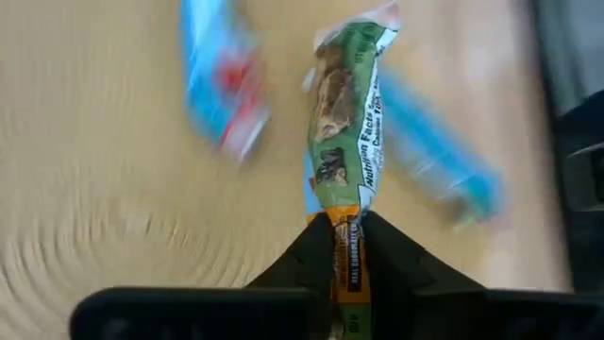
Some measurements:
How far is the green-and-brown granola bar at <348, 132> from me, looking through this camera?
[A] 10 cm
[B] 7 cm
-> A
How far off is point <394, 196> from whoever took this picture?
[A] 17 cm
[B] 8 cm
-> A
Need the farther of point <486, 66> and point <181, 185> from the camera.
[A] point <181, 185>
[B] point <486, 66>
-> B
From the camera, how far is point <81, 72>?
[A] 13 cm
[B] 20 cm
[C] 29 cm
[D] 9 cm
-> A
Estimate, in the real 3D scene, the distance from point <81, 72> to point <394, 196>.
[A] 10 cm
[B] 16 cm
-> B
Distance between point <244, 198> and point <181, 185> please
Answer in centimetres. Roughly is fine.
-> 3 cm
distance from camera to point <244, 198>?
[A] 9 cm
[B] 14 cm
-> B
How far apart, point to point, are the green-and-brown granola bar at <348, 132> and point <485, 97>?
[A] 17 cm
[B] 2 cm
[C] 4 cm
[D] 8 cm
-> A
